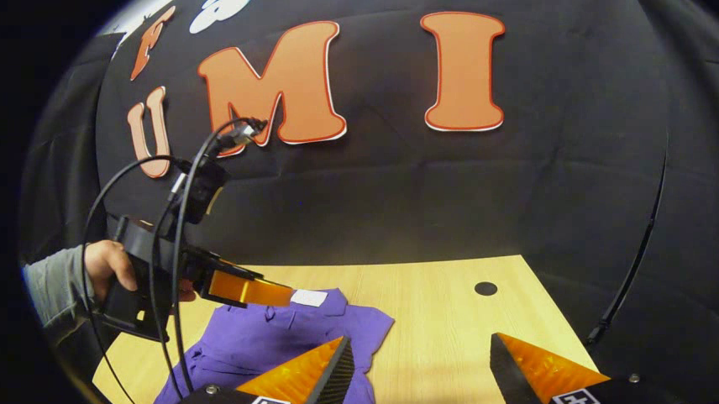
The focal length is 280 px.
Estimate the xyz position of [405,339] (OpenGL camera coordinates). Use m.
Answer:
(0.073, -0.279, -0.421)

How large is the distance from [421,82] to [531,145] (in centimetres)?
27.7

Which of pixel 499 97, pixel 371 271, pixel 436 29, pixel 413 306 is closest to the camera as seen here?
pixel 436 29

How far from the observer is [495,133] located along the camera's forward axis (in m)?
0.486

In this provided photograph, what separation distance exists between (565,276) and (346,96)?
79.8cm

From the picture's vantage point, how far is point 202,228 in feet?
2.368

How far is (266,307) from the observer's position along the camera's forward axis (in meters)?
0.553

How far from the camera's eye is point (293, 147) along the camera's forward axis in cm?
56.1

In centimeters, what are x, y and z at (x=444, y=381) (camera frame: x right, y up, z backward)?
(11.4, -30.4, -30.4)

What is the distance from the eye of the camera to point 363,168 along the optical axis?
569mm

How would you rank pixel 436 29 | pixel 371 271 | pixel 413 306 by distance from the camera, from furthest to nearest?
pixel 371 271 > pixel 413 306 > pixel 436 29

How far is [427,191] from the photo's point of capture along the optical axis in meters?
0.579

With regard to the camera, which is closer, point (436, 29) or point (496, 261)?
point (436, 29)

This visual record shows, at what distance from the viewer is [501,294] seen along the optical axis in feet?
1.645

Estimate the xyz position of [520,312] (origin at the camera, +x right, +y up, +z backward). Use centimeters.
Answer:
(31.6, -24.9, -42.9)

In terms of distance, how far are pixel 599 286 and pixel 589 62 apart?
0.754 m

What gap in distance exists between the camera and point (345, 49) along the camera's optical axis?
0.441 m

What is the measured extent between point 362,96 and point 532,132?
0.358 meters

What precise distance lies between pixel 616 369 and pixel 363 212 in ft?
3.518

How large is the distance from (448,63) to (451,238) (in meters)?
0.466

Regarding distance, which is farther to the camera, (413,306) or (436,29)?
(413,306)

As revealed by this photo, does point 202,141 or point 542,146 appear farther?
point 202,141

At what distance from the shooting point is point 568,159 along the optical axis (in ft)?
1.551
